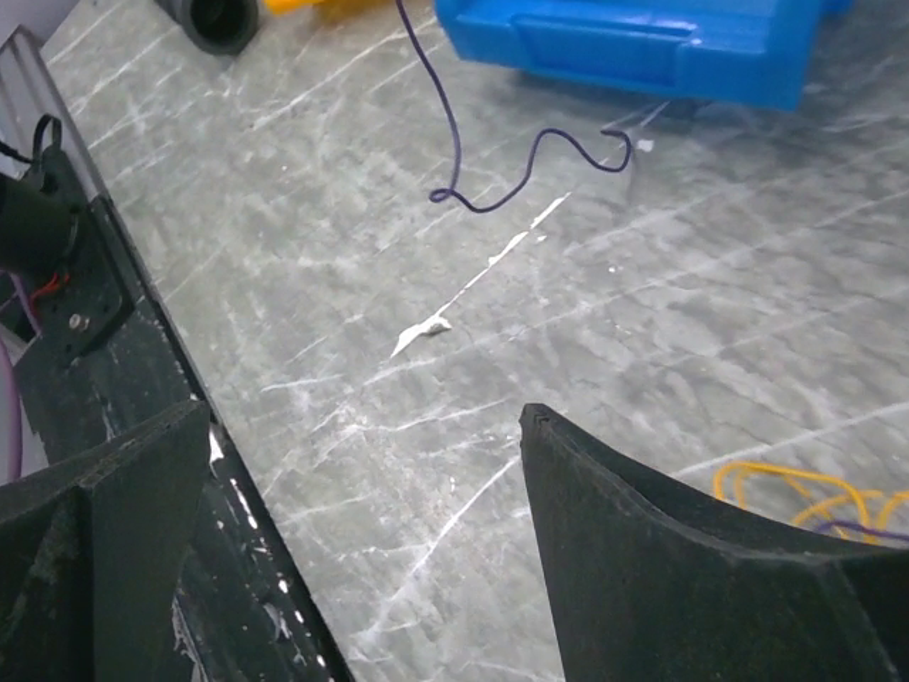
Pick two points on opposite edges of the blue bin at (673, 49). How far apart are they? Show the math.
True size ~ 15.0 cm
Opposite edges: (459, 54), (808, 54)
Size in the image = 808 - 459 = 349 px
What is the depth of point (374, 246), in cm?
33.4
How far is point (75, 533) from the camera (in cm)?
8.5
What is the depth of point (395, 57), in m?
0.364
